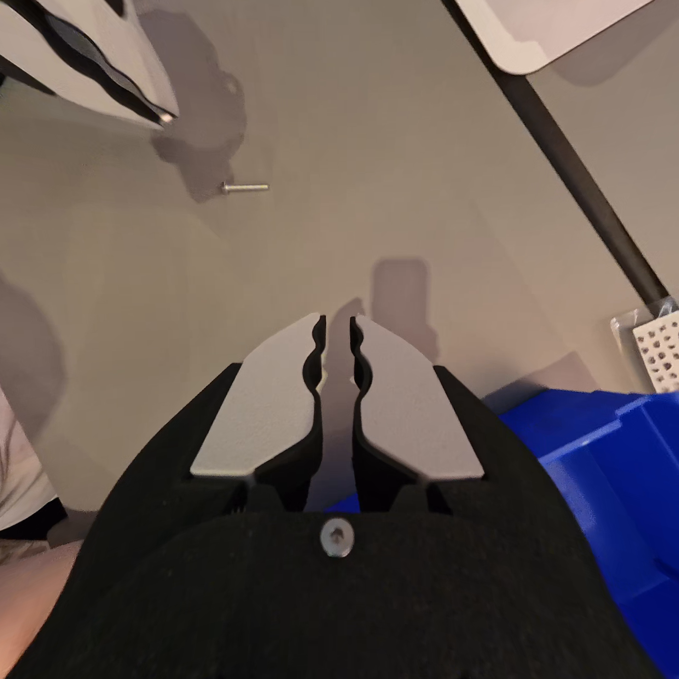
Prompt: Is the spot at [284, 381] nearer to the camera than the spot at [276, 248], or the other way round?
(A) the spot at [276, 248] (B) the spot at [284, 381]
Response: (B)

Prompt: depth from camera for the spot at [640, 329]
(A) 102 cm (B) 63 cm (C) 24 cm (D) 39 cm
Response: (C)

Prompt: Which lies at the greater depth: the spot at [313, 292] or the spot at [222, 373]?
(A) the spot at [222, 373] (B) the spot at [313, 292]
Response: (B)

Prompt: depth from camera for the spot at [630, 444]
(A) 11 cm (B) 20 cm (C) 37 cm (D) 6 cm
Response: (B)

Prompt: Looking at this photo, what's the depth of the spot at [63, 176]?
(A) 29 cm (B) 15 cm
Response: (A)

